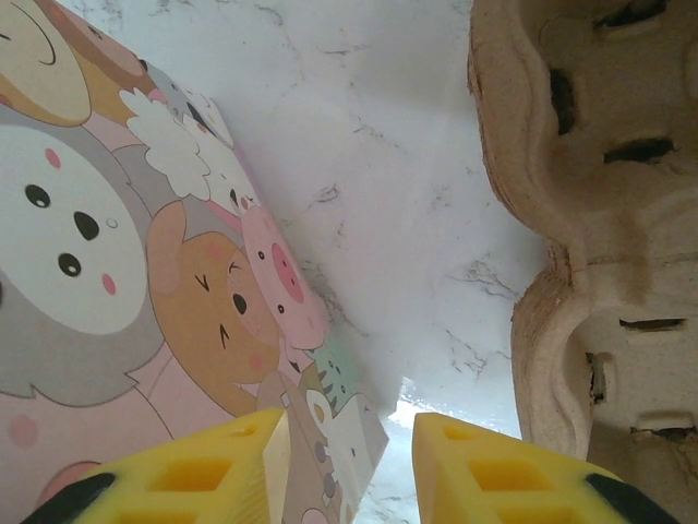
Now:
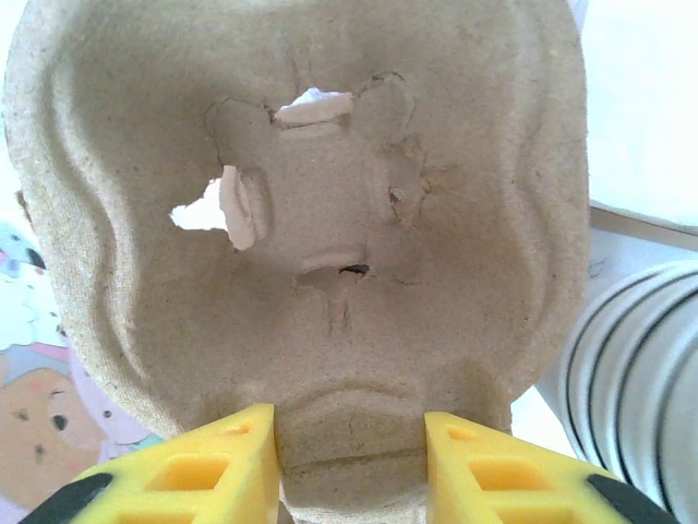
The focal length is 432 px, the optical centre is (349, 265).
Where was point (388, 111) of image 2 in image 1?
out of view
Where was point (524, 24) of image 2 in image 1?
out of view
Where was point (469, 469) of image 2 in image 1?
on the gripper
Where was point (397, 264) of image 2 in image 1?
out of view
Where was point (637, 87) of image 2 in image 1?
out of view
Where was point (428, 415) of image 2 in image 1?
moved
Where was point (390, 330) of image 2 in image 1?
out of view
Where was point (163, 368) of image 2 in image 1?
moved
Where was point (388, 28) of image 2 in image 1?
out of view
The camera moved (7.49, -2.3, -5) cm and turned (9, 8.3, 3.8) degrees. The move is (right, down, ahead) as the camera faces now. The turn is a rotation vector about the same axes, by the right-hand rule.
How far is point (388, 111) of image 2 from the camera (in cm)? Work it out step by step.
Match in image 1: out of view, so can't triangulate
Depth ≈ 10.9 cm
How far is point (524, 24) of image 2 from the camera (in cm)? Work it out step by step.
Match in image 1: out of view, so can't triangulate
Depth ≈ 8.5 cm
